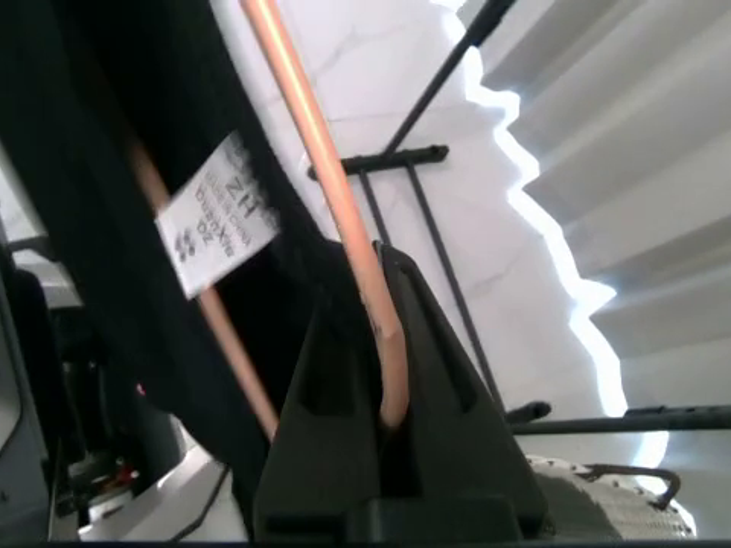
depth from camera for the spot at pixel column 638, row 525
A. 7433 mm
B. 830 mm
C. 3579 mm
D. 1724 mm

B. 830 mm

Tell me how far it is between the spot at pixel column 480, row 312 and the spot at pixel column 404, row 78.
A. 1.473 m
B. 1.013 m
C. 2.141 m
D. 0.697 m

D. 0.697 m

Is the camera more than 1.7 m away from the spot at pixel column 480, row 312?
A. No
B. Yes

A. No

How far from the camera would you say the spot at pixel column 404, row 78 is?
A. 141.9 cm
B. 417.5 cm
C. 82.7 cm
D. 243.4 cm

A. 141.9 cm

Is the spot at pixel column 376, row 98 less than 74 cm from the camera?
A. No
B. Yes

A. No

